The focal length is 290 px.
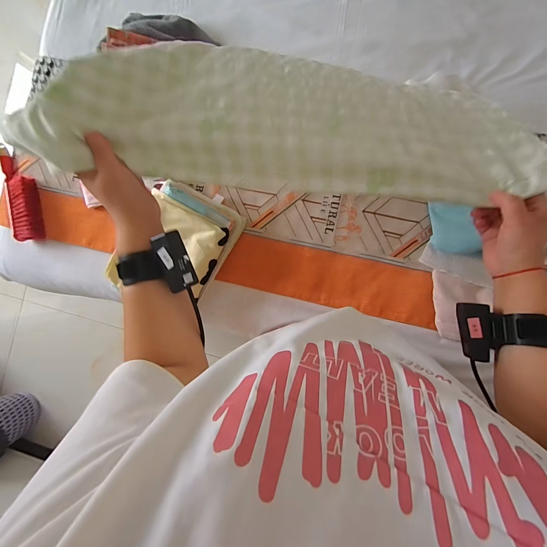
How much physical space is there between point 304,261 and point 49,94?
531mm

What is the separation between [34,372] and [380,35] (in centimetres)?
190.2

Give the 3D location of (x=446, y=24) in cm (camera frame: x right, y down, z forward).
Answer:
(41.2, -59.1, 64.9)

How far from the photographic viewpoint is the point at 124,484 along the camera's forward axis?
15.3 cm

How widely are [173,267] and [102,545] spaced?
243mm

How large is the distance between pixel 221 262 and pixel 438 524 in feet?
2.070

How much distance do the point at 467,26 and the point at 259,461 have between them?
946 mm

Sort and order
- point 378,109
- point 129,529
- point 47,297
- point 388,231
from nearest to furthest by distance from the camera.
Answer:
point 129,529, point 378,109, point 388,231, point 47,297

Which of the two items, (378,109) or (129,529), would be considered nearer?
(129,529)

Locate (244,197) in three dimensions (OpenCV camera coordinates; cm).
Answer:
(-7.1, -19.6, 73.7)

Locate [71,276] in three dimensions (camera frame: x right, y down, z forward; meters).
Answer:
(-0.540, 0.004, 0.805)

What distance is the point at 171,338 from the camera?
34.4cm

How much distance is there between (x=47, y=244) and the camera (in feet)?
2.667

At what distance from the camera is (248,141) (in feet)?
1.135

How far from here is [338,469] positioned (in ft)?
0.584

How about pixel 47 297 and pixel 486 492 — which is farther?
pixel 47 297

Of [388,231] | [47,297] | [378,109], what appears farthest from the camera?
[47,297]

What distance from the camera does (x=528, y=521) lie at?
6.19 inches

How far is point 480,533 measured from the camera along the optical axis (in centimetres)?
15.8

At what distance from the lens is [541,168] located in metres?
0.348

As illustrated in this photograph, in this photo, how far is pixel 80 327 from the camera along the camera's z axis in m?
1.551

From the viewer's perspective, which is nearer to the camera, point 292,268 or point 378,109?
point 378,109

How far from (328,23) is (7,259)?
41.94 inches
